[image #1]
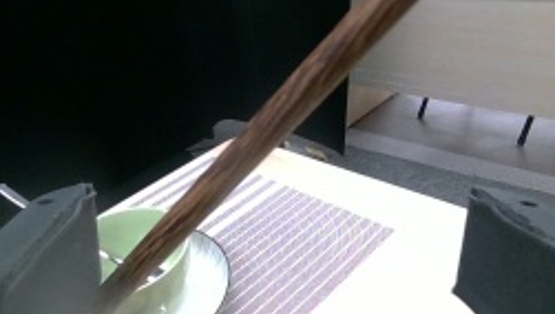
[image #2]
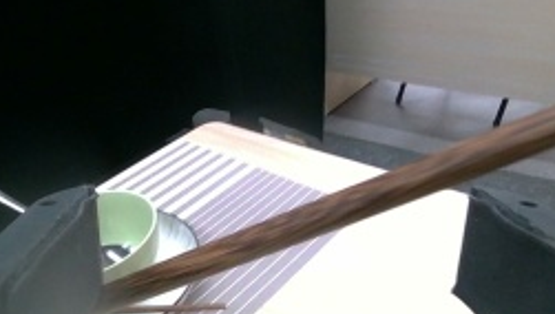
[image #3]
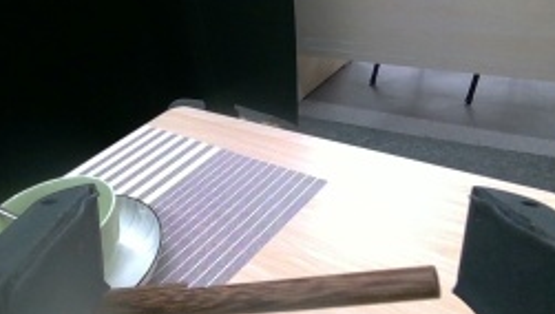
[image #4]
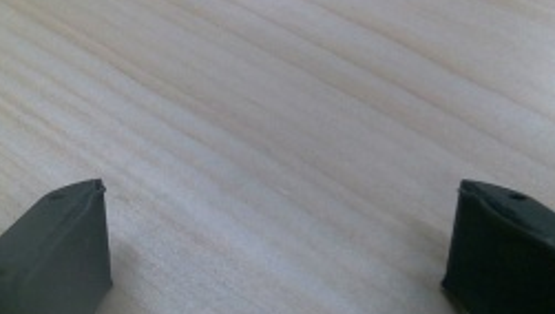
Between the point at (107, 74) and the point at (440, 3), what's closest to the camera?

The point at (107, 74)

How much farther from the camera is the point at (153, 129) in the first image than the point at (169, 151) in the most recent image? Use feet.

4.9 ft

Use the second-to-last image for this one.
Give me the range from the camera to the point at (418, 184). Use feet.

1.6 ft

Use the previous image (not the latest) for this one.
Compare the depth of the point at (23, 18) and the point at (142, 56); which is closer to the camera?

The point at (23, 18)

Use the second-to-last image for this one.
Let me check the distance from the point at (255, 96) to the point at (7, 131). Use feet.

2.6 ft

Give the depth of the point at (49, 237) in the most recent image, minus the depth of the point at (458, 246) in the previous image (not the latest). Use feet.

-1.1 ft

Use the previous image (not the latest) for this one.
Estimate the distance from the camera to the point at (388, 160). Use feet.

1.7 ft

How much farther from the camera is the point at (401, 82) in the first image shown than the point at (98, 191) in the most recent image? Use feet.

5.5 ft

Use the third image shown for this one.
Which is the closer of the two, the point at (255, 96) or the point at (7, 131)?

The point at (7, 131)

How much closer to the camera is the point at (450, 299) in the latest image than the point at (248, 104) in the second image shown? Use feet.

5.6 ft

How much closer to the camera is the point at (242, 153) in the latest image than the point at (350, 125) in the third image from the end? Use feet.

6.3 ft

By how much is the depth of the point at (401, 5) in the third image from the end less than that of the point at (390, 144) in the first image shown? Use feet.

1.2 ft

